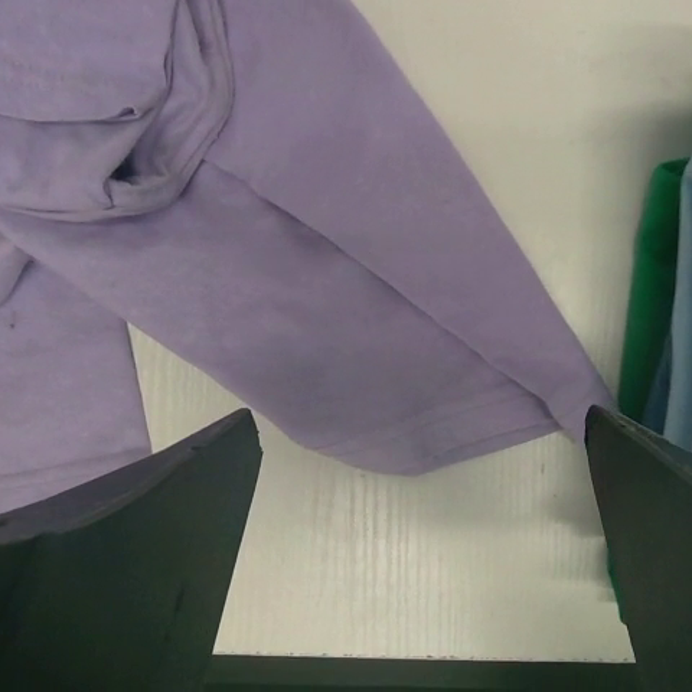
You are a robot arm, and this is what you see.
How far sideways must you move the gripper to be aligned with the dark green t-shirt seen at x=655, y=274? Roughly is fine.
0.10 m right to line up with the dark green t-shirt seen at x=655, y=274.
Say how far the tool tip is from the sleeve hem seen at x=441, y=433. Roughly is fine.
It measures 0.10 m.
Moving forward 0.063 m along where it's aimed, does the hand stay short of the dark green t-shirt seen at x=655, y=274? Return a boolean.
true
